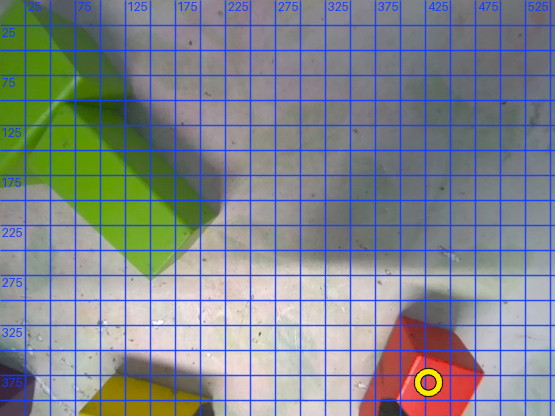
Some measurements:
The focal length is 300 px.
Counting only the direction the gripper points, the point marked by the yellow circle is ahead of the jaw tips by 24 millimeters.
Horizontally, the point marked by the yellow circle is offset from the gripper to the right.
